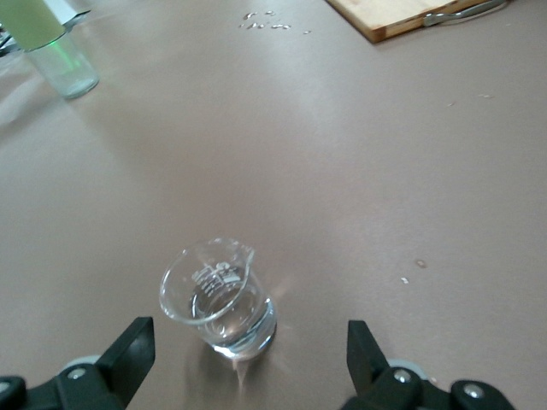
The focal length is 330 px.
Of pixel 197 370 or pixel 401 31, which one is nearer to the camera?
pixel 197 370

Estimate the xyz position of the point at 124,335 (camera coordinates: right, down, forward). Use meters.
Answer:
(-0.060, 0.051, 0.131)

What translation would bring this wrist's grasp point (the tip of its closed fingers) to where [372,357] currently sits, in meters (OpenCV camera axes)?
(0.045, -0.006, -0.048)

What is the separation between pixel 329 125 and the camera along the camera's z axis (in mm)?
315

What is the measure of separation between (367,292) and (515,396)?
8.0cm

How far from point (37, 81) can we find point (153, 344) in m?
0.75

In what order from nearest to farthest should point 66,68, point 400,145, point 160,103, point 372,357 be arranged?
point 372,357, point 400,145, point 160,103, point 66,68

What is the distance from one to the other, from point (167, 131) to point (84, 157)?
11.2 centimetres

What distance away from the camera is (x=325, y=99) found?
1.133 feet

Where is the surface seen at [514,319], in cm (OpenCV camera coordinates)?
(12.2, 5.8, 16.8)

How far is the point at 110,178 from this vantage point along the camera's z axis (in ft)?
1.17

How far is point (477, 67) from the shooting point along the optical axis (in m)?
0.31

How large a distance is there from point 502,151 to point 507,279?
0.11m

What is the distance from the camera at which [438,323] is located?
176 millimetres

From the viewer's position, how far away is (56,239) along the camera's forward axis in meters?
0.31

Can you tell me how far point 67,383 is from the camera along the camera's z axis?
10.0 cm

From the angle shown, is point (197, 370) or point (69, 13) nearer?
point (197, 370)

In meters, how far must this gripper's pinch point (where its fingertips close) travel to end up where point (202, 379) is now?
0.06

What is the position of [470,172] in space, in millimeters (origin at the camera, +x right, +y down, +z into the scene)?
(140, -24, 235)

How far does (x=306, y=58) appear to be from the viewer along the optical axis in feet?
1.37

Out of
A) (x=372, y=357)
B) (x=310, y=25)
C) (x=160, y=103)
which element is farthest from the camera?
(x=310, y=25)

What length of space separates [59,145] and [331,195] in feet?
1.29

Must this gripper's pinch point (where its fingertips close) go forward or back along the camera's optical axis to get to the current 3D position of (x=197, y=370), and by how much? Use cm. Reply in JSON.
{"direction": "forward", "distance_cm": 3.0}

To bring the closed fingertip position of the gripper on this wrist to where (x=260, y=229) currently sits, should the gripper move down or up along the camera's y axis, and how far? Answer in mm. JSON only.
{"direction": "up", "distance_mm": 42}

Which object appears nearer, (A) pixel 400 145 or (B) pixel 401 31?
(A) pixel 400 145

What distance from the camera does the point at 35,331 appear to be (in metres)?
0.24

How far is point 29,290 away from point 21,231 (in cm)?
9.3
